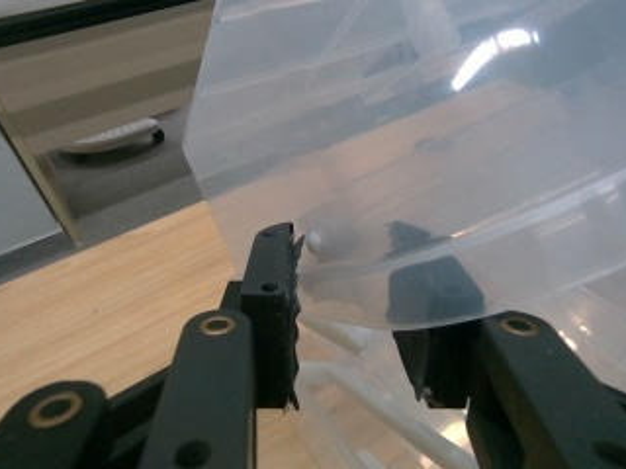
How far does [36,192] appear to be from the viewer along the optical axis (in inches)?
47.99

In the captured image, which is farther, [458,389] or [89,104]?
[89,104]

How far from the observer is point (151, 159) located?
1.75 metres

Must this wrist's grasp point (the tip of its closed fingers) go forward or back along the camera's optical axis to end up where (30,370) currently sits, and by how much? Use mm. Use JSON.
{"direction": "forward", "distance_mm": 204}

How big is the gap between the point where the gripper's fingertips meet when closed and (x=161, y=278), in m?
0.31

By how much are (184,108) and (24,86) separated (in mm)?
1033

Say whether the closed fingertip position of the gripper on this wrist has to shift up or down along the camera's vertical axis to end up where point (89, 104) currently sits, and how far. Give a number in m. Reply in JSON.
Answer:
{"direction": "up", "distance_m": 0.389}

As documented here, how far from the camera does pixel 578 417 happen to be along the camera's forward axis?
0.05 m

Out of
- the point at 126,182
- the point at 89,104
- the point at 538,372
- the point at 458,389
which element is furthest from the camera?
the point at 126,182

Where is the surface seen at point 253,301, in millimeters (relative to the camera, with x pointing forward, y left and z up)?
(78, 11, -12)

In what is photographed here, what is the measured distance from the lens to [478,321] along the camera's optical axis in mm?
77

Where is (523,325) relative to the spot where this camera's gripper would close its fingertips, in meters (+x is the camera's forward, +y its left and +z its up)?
(-0.039, -0.031, -0.008)

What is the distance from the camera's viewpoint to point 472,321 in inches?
3.08

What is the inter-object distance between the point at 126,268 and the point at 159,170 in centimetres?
138.6

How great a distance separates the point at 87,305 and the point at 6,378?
78mm

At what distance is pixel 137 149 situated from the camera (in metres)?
1.83

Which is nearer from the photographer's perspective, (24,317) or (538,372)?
(538,372)

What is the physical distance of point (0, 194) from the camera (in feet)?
3.82

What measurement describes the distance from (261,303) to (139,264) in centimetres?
35.9

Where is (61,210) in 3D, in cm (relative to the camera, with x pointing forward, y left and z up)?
(130.6, 79.4, 7.7)

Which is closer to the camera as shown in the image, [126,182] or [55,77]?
[55,77]

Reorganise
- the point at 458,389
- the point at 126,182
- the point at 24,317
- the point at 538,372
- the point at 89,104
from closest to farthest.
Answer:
the point at 538,372 → the point at 458,389 → the point at 24,317 → the point at 89,104 → the point at 126,182

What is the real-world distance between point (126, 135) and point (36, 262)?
685 mm

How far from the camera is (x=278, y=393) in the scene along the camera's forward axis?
80 mm

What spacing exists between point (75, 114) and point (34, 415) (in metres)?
1.38

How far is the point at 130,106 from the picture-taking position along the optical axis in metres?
1.28

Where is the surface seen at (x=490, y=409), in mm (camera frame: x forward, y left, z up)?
(73, -30, -30)
